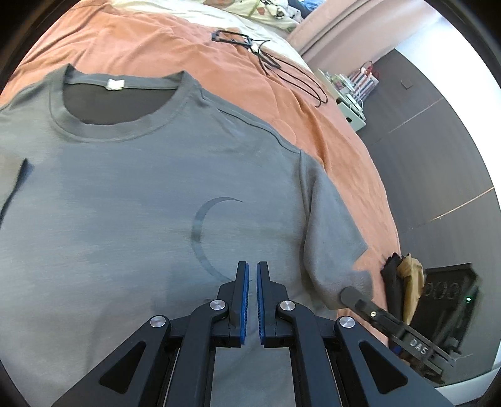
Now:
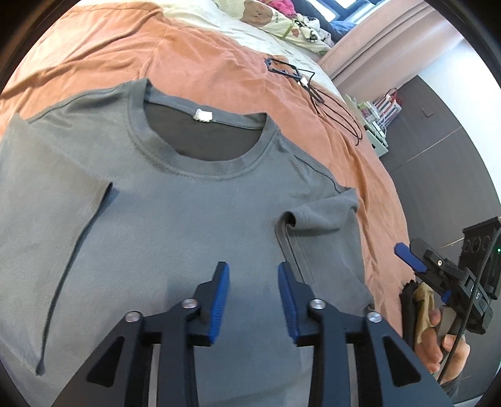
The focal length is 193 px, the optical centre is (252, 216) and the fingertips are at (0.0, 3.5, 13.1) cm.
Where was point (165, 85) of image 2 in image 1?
[89, 67]
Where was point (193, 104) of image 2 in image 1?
[109, 76]
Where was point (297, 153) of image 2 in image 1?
[223, 107]
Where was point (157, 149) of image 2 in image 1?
[64, 122]
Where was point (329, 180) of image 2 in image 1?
[269, 134]
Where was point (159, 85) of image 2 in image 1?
[83, 68]
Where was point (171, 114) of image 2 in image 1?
[86, 89]
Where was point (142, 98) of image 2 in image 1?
[62, 82]
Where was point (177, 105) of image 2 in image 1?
[94, 80]
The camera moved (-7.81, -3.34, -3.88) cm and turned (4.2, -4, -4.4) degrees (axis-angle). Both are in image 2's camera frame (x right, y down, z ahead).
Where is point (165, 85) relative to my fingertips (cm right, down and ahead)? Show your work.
Match in image 1: (89, 67)
Lens distortion: too large to triangulate
Estimated depth ≈ 18.8 cm
Right of the camera ≈ -11.3 cm
Down from the camera ≈ -16.9 cm
From the fingertips = (right, down, depth) - fingertips = (-11.3, -16.9, 18.8) - (0.0, 3.5, 13.1) = (-11.3, -20.4, 5.7) cm
Between the fingers? no
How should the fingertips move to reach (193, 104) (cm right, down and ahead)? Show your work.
Match in image 1: (109, 76)
Lens distortion: too large to triangulate
Estimated depth ≈ 19.6 cm
Right of the camera ≈ -7.1 cm
Down from the camera ≈ -13.6 cm
From the fingertips = (right, down, depth) - fingertips = (-7.1, -13.6, 19.6) - (0.0, 3.5, 13.1) = (-7.1, -17.1, 6.5) cm
Between the fingers? no
